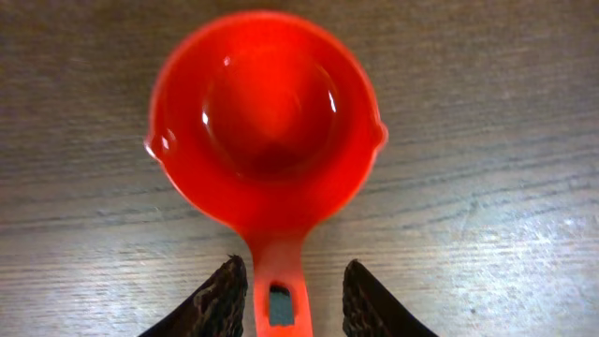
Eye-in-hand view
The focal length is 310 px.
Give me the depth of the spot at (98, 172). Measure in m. ~0.112 metres
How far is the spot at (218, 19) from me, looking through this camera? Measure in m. ~0.100 metres
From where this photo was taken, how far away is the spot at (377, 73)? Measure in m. ~0.104 metres
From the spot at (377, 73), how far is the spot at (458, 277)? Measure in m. ~0.089 metres
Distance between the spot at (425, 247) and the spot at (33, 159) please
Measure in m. ~0.153 metres
